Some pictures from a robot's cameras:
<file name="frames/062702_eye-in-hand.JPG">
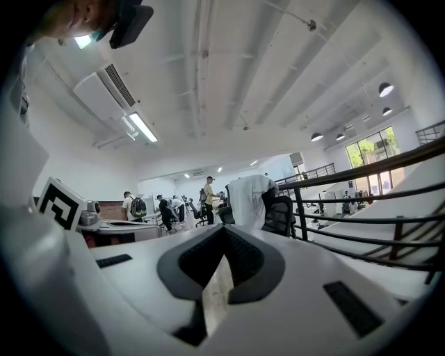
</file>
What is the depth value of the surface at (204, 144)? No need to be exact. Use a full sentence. In this image, the depth of the surface at (204, 144) is roughly 416 centimetres.
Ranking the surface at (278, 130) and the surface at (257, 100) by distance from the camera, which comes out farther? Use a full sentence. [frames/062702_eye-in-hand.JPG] When the surface at (278, 130) and the surface at (257, 100) are compared by camera distance, the farther is the surface at (278, 130).
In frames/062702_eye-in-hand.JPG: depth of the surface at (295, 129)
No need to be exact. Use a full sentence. The surface at (295, 129) is at a depth of 477 centimetres.
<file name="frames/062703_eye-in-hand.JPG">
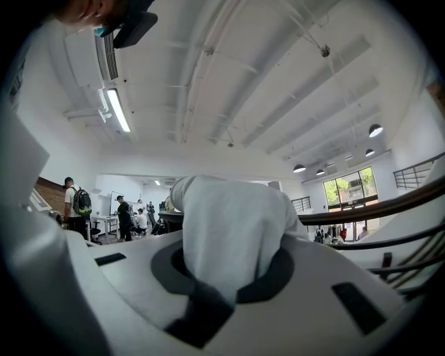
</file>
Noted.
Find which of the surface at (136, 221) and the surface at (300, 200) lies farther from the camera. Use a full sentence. Seen from the camera, of the surface at (136, 221) and the surface at (300, 200) the further one is the surface at (300, 200).
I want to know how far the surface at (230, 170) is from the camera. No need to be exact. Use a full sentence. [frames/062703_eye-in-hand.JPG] Along the camera's viewing axis, the surface at (230, 170) is 421 centimetres out.
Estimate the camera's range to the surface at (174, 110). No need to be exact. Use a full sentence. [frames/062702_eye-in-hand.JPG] The camera depth at the surface at (174, 110) is 255 centimetres.
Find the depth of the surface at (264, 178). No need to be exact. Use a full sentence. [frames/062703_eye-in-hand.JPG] Relative to the camera, the surface at (264, 178) sits at a depth of 476 centimetres.
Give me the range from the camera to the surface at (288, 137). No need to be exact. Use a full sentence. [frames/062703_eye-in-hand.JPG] The camera sees the surface at (288, 137) at a depth of 394 centimetres.
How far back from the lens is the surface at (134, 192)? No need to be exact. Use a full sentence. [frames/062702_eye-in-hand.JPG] From where the picture was taken, the surface at (134, 192) is about 339 centimetres away.
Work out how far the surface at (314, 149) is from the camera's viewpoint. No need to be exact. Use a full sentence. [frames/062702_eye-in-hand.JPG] The camera is separated from the surface at (314, 149) by 498 centimetres.
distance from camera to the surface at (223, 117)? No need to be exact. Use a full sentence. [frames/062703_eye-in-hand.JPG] The camera sees the surface at (223, 117) at a depth of 293 centimetres.
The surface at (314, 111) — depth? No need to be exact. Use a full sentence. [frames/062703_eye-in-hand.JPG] The surface at (314, 111) appears at a camera distance of 254 centimetres.
